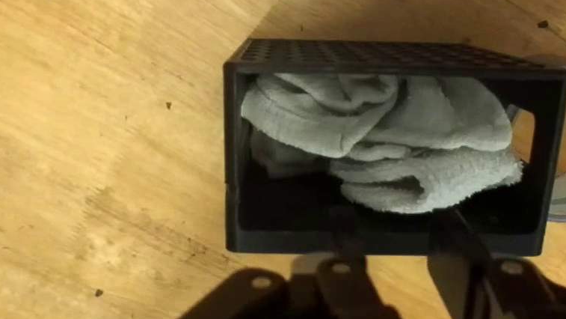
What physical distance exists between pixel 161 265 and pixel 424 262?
0.601ft

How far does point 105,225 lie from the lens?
1.235 ft

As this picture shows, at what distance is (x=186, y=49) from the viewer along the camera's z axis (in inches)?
13.40

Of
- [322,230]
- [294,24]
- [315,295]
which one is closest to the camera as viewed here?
[315,295]

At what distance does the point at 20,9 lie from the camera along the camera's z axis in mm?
335

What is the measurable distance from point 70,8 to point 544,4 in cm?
28.4

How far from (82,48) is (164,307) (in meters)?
0.19

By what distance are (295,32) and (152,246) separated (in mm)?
174

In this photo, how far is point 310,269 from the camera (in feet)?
0.45

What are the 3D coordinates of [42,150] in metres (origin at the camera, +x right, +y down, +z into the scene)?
(-0.156, -0.005, 0.362)

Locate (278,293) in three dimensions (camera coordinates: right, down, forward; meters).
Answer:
(-0.001, 0.029, 0.117)

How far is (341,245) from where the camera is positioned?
14.3cm

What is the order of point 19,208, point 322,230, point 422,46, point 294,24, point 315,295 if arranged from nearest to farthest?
point 315,295 < point 322,230 < point 422,46 < point 294,24 < point 19,208

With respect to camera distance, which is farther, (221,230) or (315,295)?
(221,230)

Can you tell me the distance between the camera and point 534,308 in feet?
0.34

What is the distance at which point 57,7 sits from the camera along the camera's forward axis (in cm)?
33.4

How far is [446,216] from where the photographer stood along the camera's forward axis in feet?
0.52

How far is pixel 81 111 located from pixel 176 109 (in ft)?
0.20

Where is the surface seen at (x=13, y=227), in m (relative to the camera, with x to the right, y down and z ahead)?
(-0.183, 0.046, 0.378)

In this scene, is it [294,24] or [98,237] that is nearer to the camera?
[294,24]

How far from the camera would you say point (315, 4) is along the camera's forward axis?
330 mm

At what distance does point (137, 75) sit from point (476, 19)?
0.21 metres
